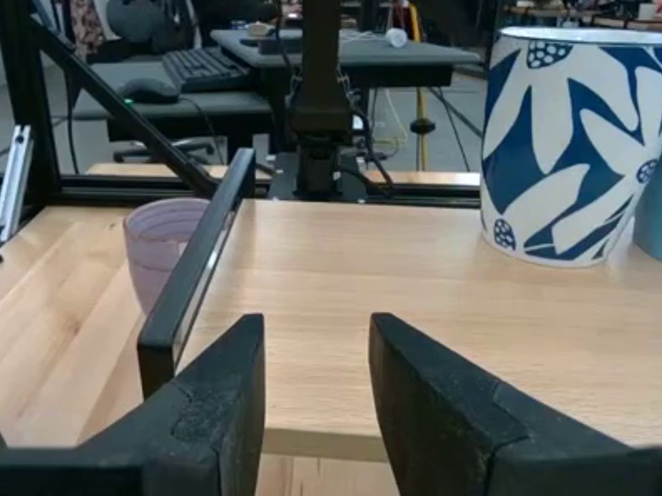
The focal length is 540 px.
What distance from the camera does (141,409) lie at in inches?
2.53

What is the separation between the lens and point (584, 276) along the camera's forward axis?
285 mm

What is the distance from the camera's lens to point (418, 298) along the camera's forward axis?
0.254 m

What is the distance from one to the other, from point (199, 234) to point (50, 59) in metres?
0.555

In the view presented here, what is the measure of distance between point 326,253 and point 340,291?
0.040 meters

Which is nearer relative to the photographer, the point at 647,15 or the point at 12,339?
the point at 12,339

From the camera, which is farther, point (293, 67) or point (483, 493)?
point (293, 67)

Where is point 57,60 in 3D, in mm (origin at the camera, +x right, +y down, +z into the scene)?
(-333, -229, 621)

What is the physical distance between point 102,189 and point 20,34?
8.32 inches

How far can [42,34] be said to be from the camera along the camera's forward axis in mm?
605

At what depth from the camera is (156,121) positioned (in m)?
0.936

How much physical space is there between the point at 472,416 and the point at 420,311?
0.180m

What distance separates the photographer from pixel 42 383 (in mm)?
389

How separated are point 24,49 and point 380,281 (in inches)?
22.64

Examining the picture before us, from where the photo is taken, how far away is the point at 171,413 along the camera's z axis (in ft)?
0.207

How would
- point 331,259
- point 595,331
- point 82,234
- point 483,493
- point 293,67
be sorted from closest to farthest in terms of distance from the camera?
point 483,493 < point 595,331 < point 331,259 < point 82,234 < point 293,67

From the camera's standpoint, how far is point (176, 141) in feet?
3.159

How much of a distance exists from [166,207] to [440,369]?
39.3 centimetres

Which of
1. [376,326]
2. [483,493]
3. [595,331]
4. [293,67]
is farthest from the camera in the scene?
[293,67]

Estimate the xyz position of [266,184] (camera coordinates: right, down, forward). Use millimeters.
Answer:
(-87, -84, 711)

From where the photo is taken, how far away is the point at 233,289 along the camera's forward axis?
250mm

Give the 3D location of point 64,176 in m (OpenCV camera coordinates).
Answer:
(-0.369, -0.099, 0.710)

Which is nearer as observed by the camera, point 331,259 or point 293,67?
point 331,259
